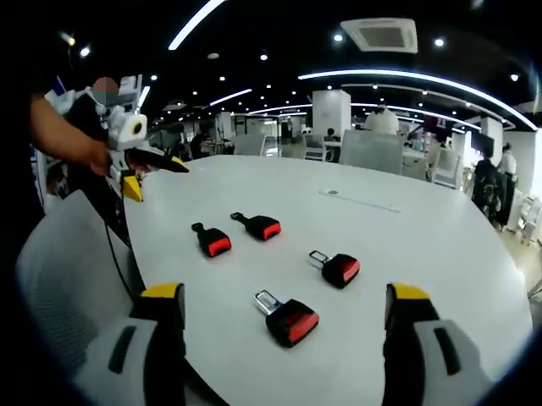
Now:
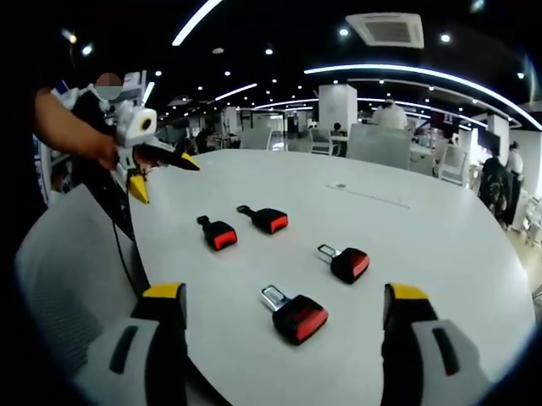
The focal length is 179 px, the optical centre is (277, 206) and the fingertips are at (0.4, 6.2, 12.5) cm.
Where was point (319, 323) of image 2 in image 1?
[310, 326]
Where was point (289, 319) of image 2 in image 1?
[282, 322]
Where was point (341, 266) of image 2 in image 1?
[332, 272]
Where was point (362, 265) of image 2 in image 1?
[353, 270]
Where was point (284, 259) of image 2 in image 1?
[277, 265]
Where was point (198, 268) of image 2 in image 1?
[193, 274]
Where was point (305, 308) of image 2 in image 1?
[297, 312]
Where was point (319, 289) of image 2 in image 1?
[311, 294]
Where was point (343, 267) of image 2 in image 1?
[334, 272]
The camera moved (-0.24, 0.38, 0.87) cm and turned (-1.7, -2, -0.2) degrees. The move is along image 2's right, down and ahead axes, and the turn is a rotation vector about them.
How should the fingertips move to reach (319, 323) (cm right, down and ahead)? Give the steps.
Same point in image 1: (310, 326)
Lens distortion: too large to triangulate
Depth by eye ≈ 16.1 cm
Right of the camera ≈ 4.6 cm
Down from the camera ≈ 12.8 cm
From the fingertips = (right, down, depth) − fingertips = (4.6, 12.8, 16.1) − (0.4, 6.2, 12.5) = (4.2, 6.6, 3.6) cm
If I closed now, would that point be between the fingertips? no
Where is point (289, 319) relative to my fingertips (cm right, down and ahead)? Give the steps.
Same point in image 1: (282, 322)
Lens distortion: too large to triangulate
Depth by eye ≈ 16.0 cm
Right of the camera ≈ 1.3 cm
Down from the camera ≈ 11.8 cm
From the fingertips = (right, down, depth) − fingertips = (1.3, 11.8, 16.0) − (0.4, 6.2, 12.5) = (0.9, 5.6, 3.5) cm
If I closed now, would that point be between the fingertips? no
